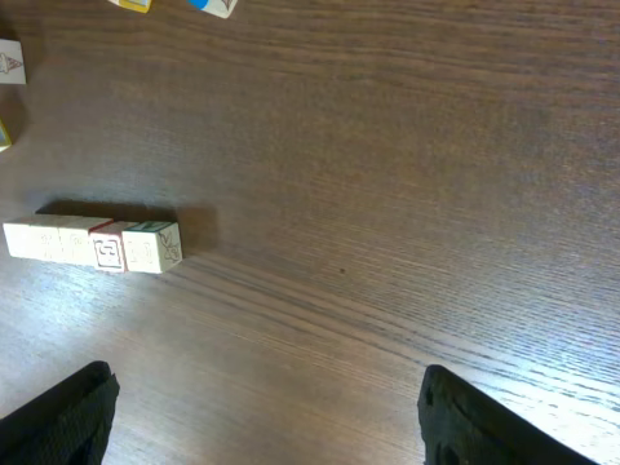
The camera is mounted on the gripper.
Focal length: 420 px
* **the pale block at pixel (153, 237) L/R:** Left
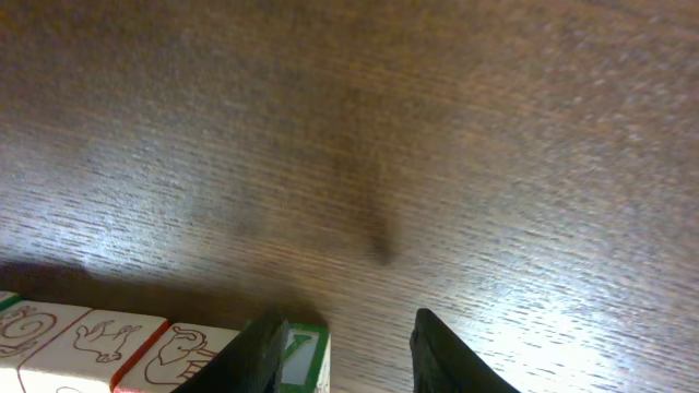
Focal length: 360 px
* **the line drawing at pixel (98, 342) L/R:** Left
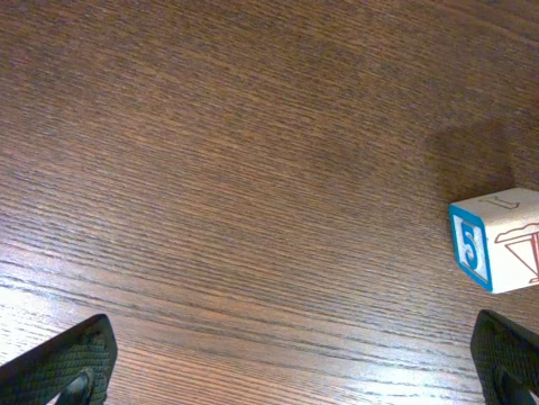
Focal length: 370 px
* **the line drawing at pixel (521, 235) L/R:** Right
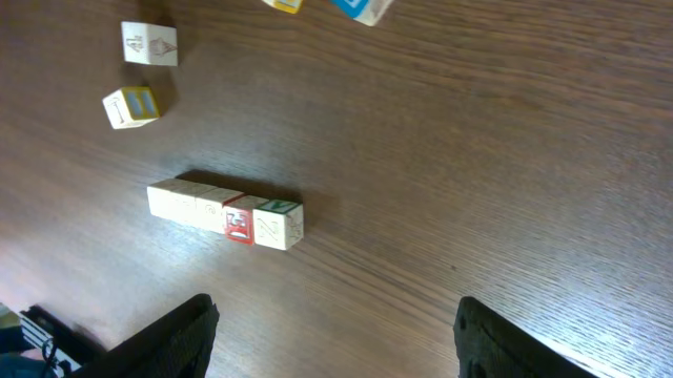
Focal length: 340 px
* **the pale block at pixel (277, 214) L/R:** Left
